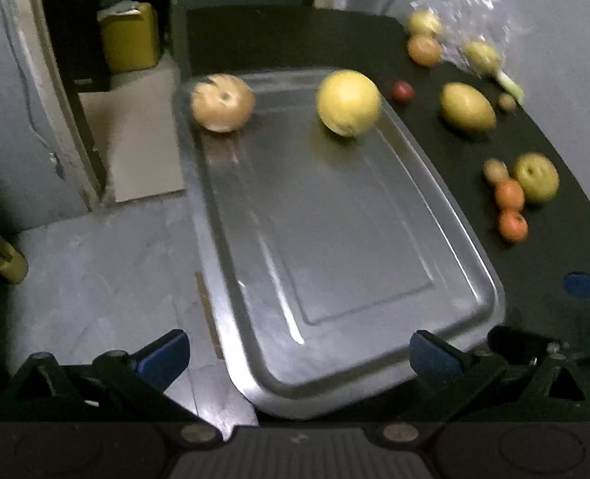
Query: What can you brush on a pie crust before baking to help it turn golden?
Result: Beaten egg
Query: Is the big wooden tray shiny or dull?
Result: It's shiny metal, not wood.
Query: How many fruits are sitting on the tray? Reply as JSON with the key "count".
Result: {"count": 2}
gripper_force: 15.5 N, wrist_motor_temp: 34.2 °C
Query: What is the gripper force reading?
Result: The gripper force is 15.5 N.
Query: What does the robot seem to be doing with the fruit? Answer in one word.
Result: Sorting
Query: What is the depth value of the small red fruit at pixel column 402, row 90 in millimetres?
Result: 336mm
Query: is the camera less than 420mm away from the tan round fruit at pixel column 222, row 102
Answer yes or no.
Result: yes
